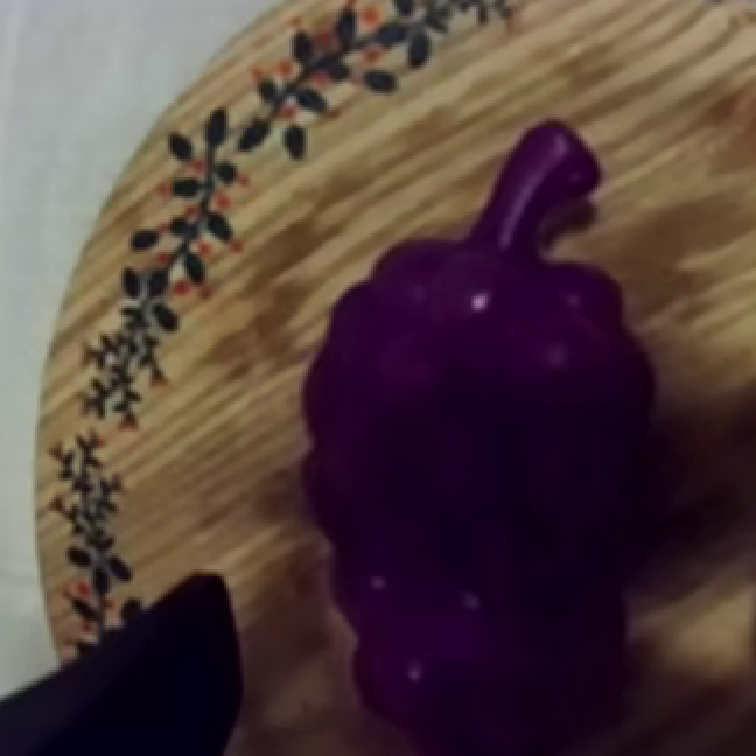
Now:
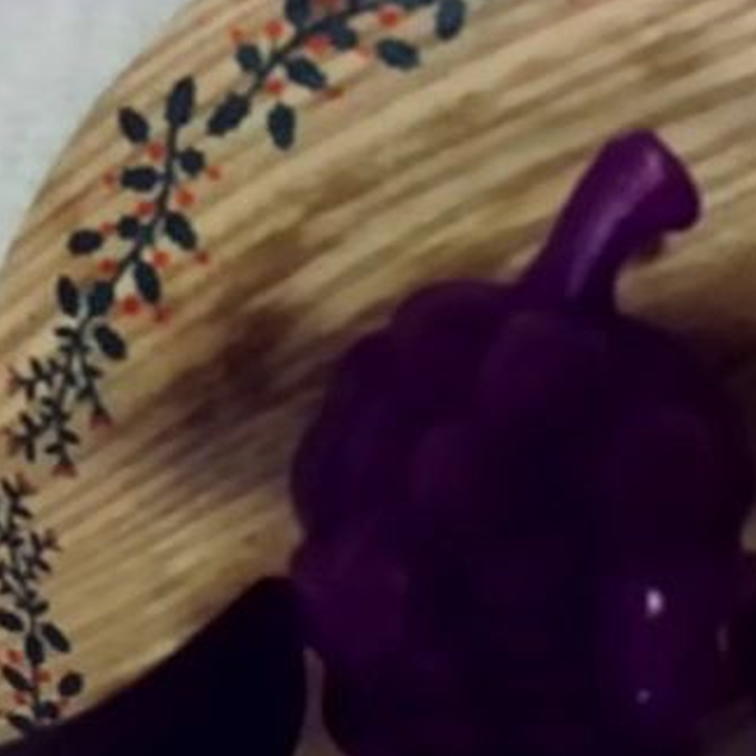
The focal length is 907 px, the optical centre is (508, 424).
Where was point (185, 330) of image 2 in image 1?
[224, 304]
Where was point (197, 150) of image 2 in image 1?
[230, 164]
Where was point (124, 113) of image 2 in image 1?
[173, 137]
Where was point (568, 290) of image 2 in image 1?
[501, 242]
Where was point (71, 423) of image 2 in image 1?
[134, 385]
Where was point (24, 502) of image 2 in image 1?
[95, 454]
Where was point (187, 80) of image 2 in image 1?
[221, 110]
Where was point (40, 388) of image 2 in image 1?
[109, 358]
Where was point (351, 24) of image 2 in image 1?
[344, 61]
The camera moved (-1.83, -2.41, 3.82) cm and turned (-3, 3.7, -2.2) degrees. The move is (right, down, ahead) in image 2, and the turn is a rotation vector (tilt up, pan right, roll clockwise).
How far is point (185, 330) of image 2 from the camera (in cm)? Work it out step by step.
In image 1: (224, 304)
Lens distortion: too large to triangulate
Depth by eye ≈ 16.0 cm
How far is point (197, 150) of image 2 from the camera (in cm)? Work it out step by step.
In image 1: (230, 164)
Lens distortion: too large to triangulate
Depth by eye ≈ 15.1 cm
